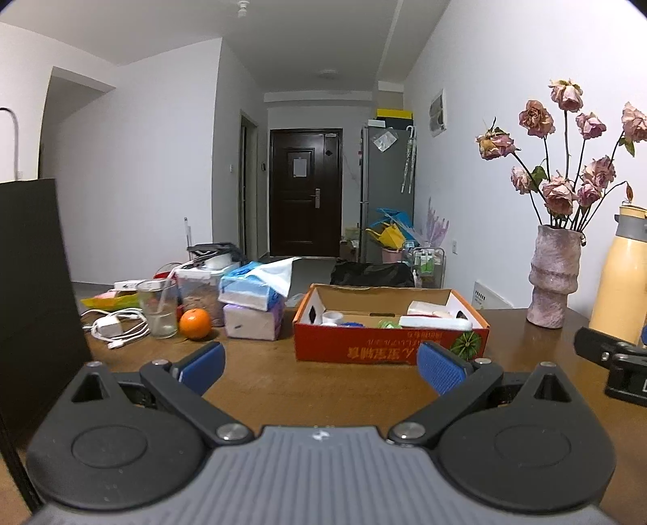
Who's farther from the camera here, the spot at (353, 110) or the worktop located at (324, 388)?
The spot at (353, 110).

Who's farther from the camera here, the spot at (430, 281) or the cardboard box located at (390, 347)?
The spot at (430, 281).

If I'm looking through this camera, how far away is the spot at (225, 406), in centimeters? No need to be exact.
Approx. 36cm.

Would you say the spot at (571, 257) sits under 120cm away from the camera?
Yep.

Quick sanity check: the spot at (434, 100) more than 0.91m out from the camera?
Yep.

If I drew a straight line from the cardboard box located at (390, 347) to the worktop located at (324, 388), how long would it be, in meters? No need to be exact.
Approx. 0.13m.

